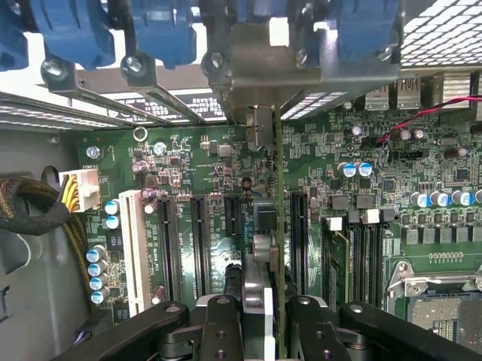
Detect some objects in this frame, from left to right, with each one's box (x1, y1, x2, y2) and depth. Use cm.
- black cable bundle: [0, 177, 90, 296], 12.8 cm
- blue plastic clip: [30, 0, 115, 71], 6.0 cm
- white power connector: [59, 168, 101, 213], 17.1 cm
- green computer motherboard: [78, 111, 482, 353], 18.3 cm
- blue silver capacitor: [86, 244, 105, 263], 18.2 cm
- blue silver capacitor: [87, 259, 108, 277], 18.2 cm
- blue silver capacitor: [89, 272, 108, 291], 18.2 cm
- blue silver capacitor: [90, 287, 110, 305], 18.3 cm
- white expansion slot: [119, 190, 151, 317], 17.4 cm
- blue plastic clip: [131, 0, 197, 69], 6.1 cm
- black expansion slot: [157, 197, 182, 301], 18.1 cm
- black memory slot: [191, 196, 211, 298], 18.1 cm
- black expansion slot: [224, 194, 242, 237], 17.7 cm
- black memory slot: [290, 192, 309, 295], 17.8 cm
- blue plastic clip: [331, 0, 398, 60], 6.0 cm
- blue silver capacitor: [337, 162, 356, 177], 17.5 cm
- blue silver capacitor: [355, 162, 373, 177], 17.5 cm
- black memory slot: [367, 224, 384, 308], 18.7 cm
- red black wire: [377, 95, 482, 144], 12.7 cm

